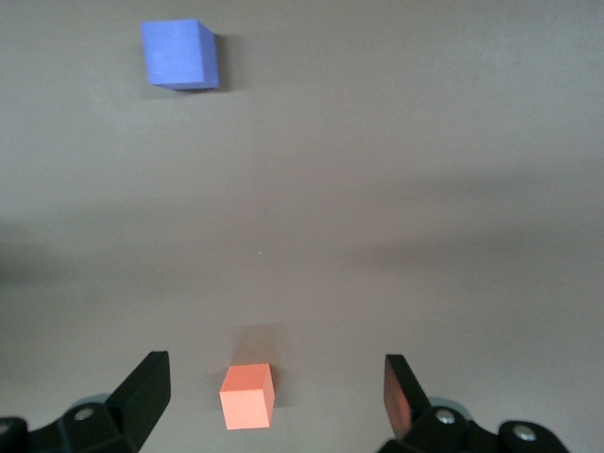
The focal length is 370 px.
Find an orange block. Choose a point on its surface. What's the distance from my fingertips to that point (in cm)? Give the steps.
Where the fingertips would meet: at (280, 360), depth ≈ 16.4 cm
Orange block: at (248, 396), depth ≈ 49.4 cm
Ahead = object depth − fingertip depth = 49.4 − 16.4 = 33.0 cm
Right of the fingertips ≈ -6.5 cm
Down from the fingertips ≈ 17.0 cm
Distance = √(ahead² + right² + down²) = √(33.0² + (-6.5)² + 17.0²) = 37.7 cm
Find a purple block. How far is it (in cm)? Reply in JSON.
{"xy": [180, 54], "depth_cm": 37.7}
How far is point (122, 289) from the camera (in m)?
0.521
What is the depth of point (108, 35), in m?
0.431
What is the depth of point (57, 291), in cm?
52.6
